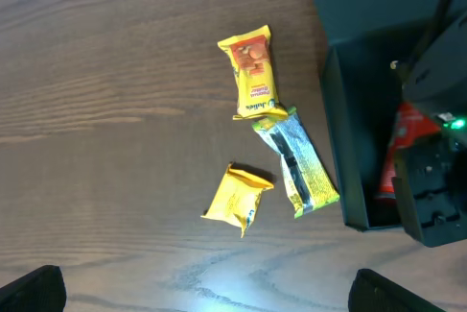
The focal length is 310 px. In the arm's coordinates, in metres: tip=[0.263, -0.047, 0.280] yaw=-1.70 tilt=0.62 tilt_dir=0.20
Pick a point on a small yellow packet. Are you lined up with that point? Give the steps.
Small yellow packet: at (235, 202)
Going straight down, the gripper lands at: (257, 230)
Offset right in the image ~ -0.022 m
Offset up in the image ~ 0.033 m
Image right, in the arm's axes = (cos(yaw), sin(yaw)) = (cos(-1.70), sin(-1.70)) = (-0.129, -0.992)
Image up, in the arm's axes = (-sin(yaw), cos(yaw)) = (0.992, -0.129)
Move = offset right * image right + offset up * image up = -0.022 * (-0.129, -0.992) + 0.033 * (0.992, -0.129) = (0.036, 0.018) m
Target = tip + move = (0.263, -0.047) + (0.036, 0.018) = (0.299, -0.029) m
Distance to move = sqrt(0.036**2 + 0.018**2) = 0.040 m
Lined up (within 0.02 m)? 0.040 >= 0.02, so no
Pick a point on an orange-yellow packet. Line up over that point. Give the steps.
Orange-yellow packet: at (245, 47)
Going straight down, the gripper lands at: (257, 230)
Offset right in the image ~ -0.008 m
Offset up in the image ~ 0.218 m
Image right, in the arm's axes = (cos(yaw), sin(yaw)) = (cos(-1.70), sin(-1.70)) = (-0.129, -0.992)
Image up, in the arm's axes = (-sin(yaw), cos(yaw)) = (0.992, -0.129)
Move = offset right * image right + offset up * image up = -0.008 * (-0.129, -0.992) + 0.218 * (0.992, -0.129) = (0.217, -0.020) m
Target = tip + move = (0.263, -0.047) + (0.217, -0.020) = (0.480, -0.067) m
Distance to move = sqrt(0.217**2 + (-0.020)**2) = 0.218 m
Lined up to begin with (within 0.02 m)? 0.218 >= 0.02, so no
